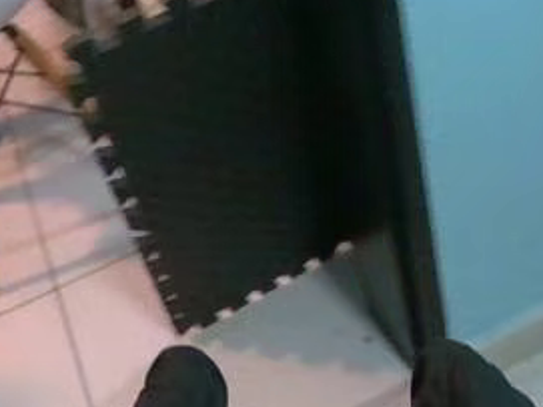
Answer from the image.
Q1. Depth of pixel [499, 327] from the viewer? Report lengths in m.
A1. Approx. 0.915 metres

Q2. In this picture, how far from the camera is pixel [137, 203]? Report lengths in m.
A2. Approx. 0.922 metres

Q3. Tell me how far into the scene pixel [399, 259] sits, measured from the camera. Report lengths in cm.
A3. Approx. 85.8 centimetres

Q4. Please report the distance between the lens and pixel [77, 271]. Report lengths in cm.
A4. Approx. 134.8 centimetres

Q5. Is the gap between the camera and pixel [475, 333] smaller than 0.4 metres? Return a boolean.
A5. False

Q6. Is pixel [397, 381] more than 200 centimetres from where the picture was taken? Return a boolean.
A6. False

